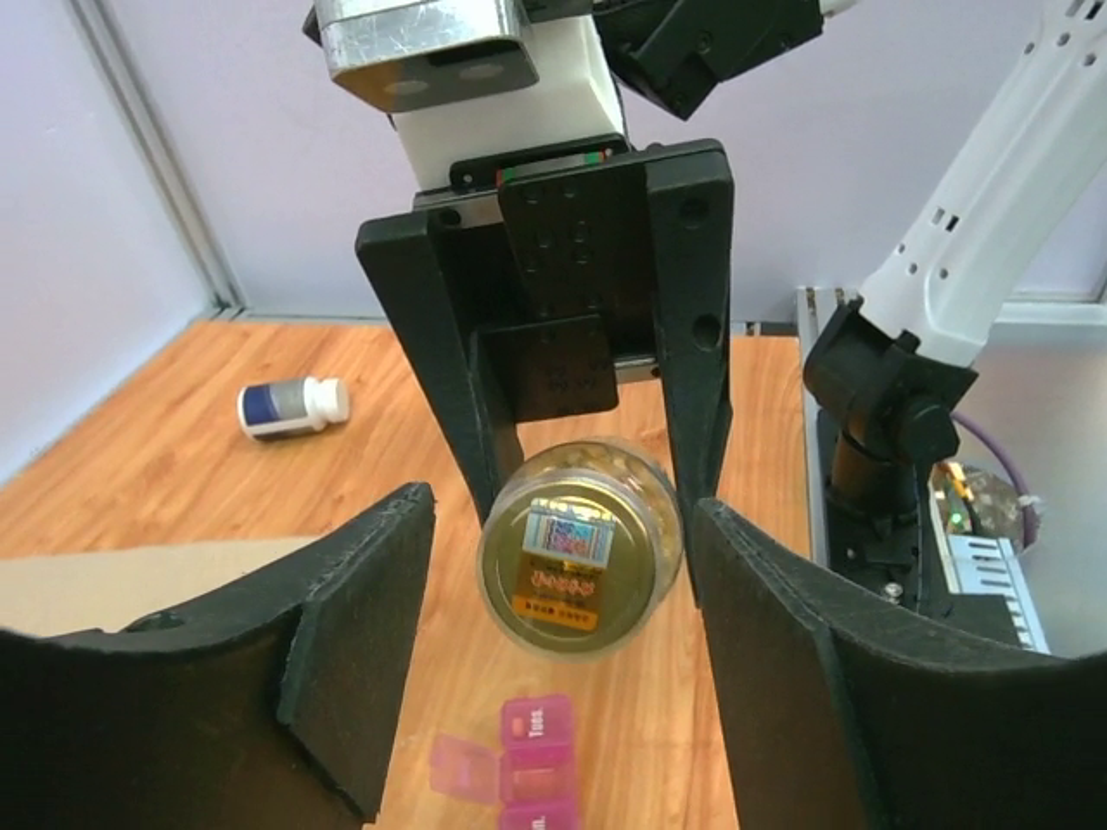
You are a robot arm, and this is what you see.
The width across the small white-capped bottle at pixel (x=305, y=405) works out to 2 inches.
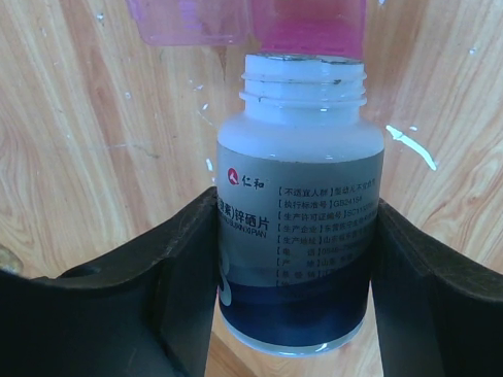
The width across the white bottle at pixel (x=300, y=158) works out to 2 inches.
